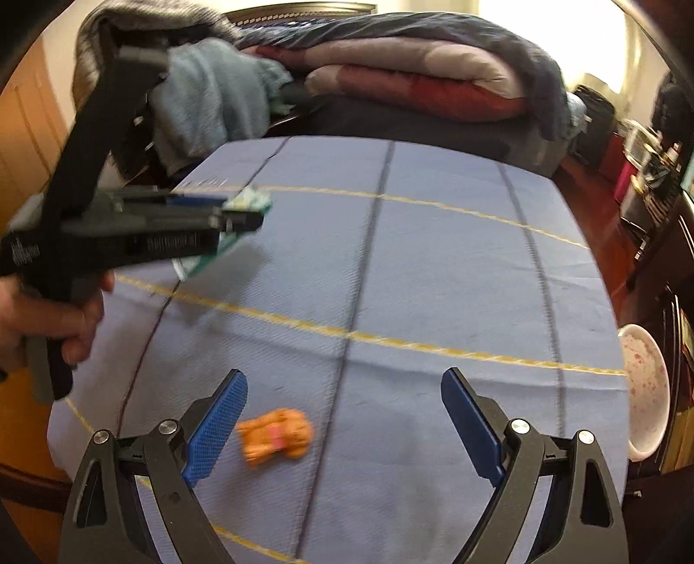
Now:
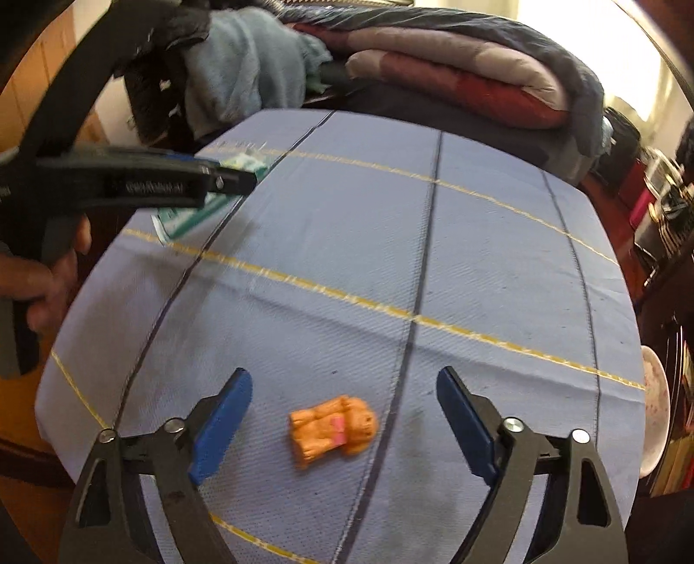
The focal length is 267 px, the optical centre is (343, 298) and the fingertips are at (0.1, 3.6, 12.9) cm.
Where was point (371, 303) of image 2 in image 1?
[310, 324]
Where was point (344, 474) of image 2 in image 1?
[290, 475]
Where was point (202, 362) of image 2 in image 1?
[178, 387]
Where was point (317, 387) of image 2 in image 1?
[263, 402]
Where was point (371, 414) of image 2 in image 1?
[307, 423]
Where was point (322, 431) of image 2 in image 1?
[263, 438]
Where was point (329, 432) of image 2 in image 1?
[269, 439]
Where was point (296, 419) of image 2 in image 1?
[242, 428]
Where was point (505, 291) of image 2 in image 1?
[448, 296]
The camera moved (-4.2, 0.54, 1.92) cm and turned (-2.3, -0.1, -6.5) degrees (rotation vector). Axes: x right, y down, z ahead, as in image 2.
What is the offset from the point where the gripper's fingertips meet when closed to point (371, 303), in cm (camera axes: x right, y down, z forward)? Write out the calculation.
Same point in image 1: (310, 324)
Lens distortion: small
With the camera's turn undone = (310, 324) rotated by (2.3, 0.1, 6.5) degrees = (308, 309)
Disparity in x = 308 - 371 = -63 px
Pixels from centre = 308 - 343 = -35 px
Depth = (focal length · move right - pixels from centre · move ahead) / disparity = (267 · (-4.2) - (-35) · 1.92) / (-63) = (-1121.4 - (-67.2)) / (-63) = -1054.2 / (-63) = 16.7 cm
Right of the camera = (x - centre x) · depth / focal length = (371 - 343) · 16.7 / 267 = 1.8 cm
Down from the camera = (y - centre y) · depth / focal length = (303 - 298) · 16.7 / 267 = 0.3 cm
From the fingertips = (right, down, depth) - fingertips = (1.8, 0.3, 16.7) - (0.1, 3.6, 12.9) = (1.7, -3.3, 3.8) cm
Between the fingers? no
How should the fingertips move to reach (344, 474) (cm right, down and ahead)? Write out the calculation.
Same point in image 1: (290, 475)
Lens distortion: too large to triangulate
Estimated depth ≈ 11.4 cm
Right of the camera ≈ 0.1 cm
Down from the camera ≈ 9.0 cm
From the fingertips = (right, down, depth) - fingertips = (0.1, 9.0, 11.4) - (0.1, 3.6, 12.9) = (0.0, 5.4, -1.5) cm
Between the fingers? no
